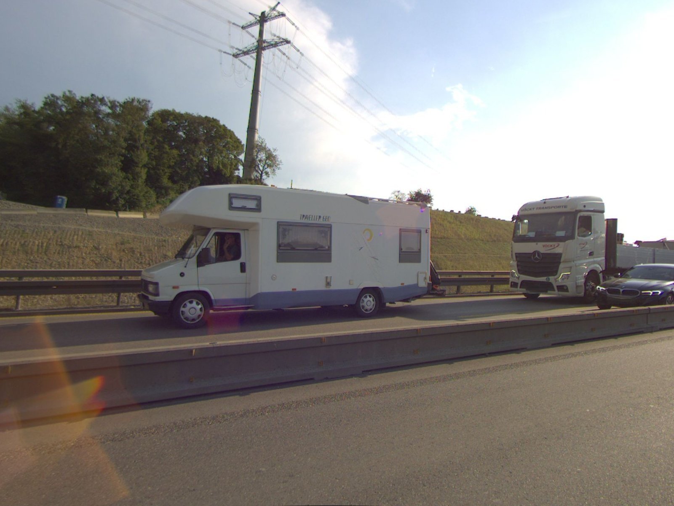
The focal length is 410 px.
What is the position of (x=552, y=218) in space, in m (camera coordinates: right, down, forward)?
(8.55, -1.31, 16.56)

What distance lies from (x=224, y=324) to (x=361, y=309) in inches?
132

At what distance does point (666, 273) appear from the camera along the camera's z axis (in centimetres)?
1334

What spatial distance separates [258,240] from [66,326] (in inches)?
148

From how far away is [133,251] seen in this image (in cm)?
5901

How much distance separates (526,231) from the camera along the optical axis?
15.3 m

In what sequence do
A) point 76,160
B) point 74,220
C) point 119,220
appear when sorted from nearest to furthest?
point 74,220, point 119,220, point 76,160

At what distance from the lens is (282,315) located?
361 inches

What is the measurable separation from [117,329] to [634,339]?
9.39 meters

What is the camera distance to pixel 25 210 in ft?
188

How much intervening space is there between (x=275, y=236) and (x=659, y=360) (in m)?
6.71

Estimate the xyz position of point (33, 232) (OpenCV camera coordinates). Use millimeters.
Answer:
(-40181, -2609, 54397)

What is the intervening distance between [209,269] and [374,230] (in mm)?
3969

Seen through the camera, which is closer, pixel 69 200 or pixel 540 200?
pixel 540 200

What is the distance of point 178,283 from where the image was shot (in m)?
7.76

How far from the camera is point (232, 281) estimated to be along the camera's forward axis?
829 centimetres

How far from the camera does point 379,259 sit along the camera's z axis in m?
10.1

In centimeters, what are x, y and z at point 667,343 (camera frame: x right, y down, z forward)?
(594, 157, 750)

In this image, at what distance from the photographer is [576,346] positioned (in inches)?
269

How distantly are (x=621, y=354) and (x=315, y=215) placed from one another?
602cm

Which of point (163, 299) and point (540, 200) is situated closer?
point (163, 299)

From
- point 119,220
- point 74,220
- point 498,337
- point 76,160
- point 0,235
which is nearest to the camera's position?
point 498,337

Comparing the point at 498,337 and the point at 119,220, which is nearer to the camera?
the point at 498,337
